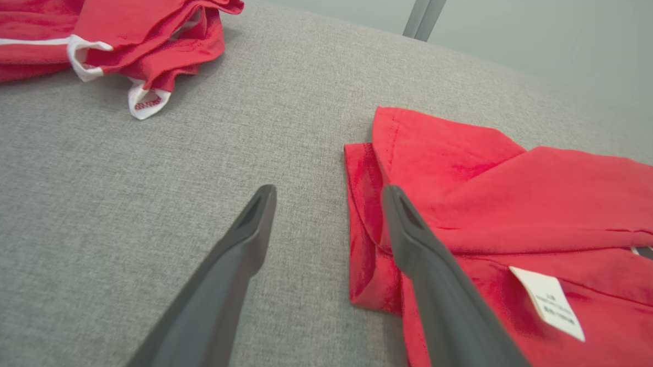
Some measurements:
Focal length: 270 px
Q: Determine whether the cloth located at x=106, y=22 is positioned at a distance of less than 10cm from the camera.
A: Nope.
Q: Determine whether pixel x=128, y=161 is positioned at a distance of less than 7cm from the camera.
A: Nope.
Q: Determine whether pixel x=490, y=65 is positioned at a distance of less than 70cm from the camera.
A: Yep.
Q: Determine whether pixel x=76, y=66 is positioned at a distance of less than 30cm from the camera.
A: Yep.
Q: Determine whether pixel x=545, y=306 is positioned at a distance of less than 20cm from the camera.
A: Yep.
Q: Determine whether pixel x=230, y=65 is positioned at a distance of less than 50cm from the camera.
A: Yep.
